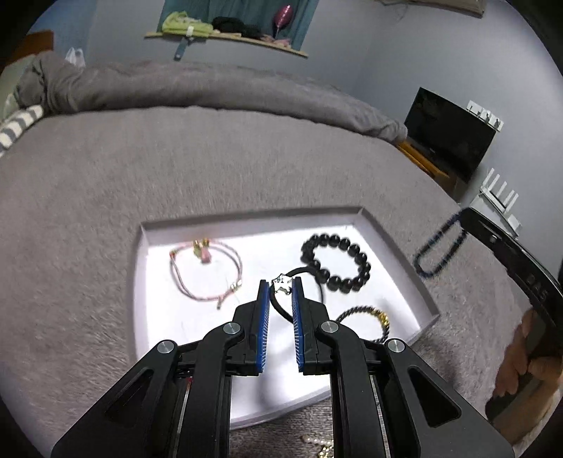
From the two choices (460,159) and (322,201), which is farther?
(460,159)

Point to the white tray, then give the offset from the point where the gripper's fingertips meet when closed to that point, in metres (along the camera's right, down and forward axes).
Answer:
(428, 310), offset (0.175, 0.058, 0.073)

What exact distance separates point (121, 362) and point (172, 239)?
0.138 m

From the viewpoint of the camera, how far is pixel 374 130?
80.4cm

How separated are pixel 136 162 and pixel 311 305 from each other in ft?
1.207

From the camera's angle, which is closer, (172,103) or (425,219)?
(425,219)

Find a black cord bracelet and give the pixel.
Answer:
[310,271]

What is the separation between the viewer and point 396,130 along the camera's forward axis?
84.3 cm

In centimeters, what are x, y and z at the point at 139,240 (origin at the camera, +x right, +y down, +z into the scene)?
(-13.9, 0.7, 17.9)

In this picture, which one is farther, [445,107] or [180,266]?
[445,107]

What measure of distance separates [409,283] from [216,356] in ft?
0.824

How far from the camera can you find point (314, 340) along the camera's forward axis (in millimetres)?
73

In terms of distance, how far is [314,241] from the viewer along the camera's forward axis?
258 millimetres

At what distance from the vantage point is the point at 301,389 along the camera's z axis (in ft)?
0.472

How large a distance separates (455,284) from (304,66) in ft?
7.709

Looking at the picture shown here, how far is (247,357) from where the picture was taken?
0.065m

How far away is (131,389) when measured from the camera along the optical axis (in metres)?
0.041

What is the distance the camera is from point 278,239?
26.0 centimetres

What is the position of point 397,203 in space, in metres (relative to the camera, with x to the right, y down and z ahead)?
(0.259, -0.064, 0.430)
